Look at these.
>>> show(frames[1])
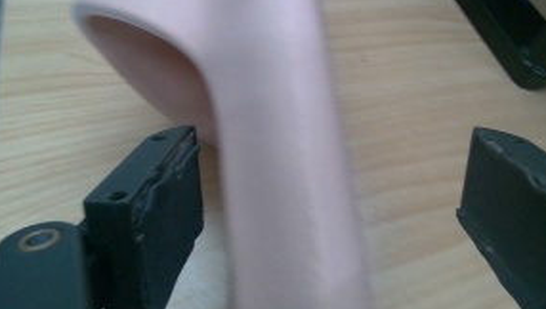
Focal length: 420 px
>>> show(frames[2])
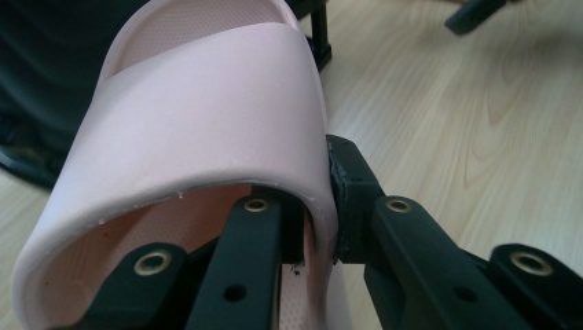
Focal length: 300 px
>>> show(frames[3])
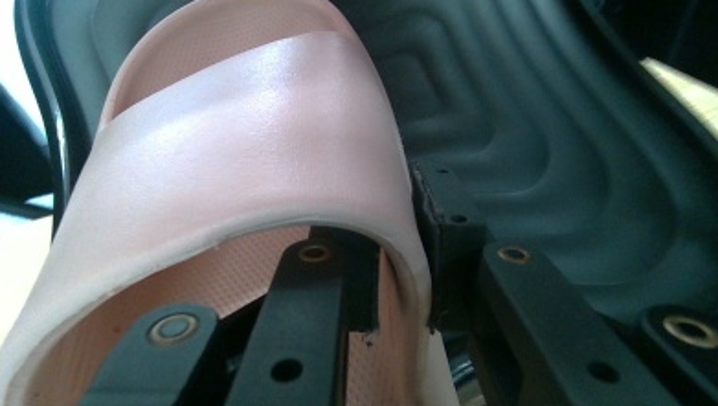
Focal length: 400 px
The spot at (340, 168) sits 8.3 centimeters from the camera.
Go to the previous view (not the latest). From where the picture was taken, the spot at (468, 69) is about 30.4 centimeters away.
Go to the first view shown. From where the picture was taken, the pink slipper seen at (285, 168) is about 10.4 centimeters away.
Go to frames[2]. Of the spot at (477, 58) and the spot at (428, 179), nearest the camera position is the spot at (428, 179).
